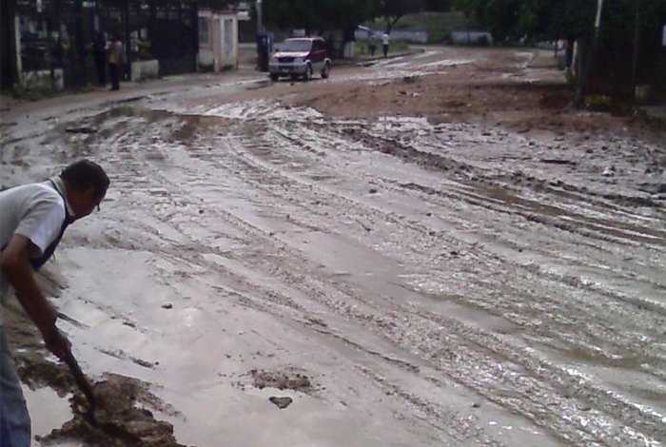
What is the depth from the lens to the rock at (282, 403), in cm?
641.4
